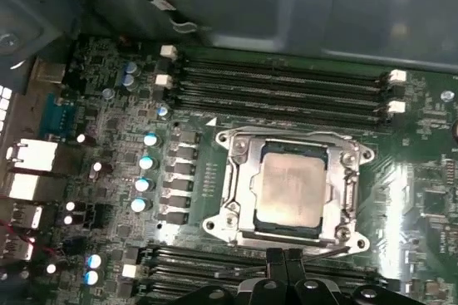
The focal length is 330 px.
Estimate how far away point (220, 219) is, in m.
0.203
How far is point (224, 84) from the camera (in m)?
0.221
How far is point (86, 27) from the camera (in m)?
0.219
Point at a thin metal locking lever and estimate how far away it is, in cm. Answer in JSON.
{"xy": [337, 252], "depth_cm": 20.0}
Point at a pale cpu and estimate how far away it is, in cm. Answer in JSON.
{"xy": [288, 190], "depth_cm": 20.2}
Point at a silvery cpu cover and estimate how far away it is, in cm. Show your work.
Pixel: (236, 184)
Opposite edges: (285, 243), (292, 132)
Size in the image = √((292 − 285)² + (243 − 132)²) = 111 px
Physical size ≈ 6.9 cm
Depth = focal length × physical size ÷ size in the image = 330 × 6.9 ÷ 111 = 20.5 cm
